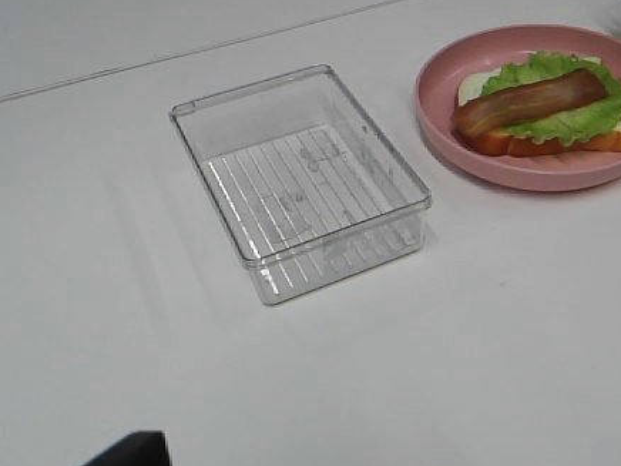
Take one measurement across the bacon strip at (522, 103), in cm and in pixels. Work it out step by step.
Actual size: about 12.1 cm
Edges: (453, 123), (600, 81)
Size in the image = sqrt((600 - 453)^2 + (123 - 81)^2) = 153 px
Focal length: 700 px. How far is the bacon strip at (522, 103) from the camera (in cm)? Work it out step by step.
Depth = focal length * actual size / size in the image = 700 * 12.1 / 153 = 55.4 cm
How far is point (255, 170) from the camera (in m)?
0.567
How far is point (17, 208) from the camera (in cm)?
54.4
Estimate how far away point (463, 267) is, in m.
0.490
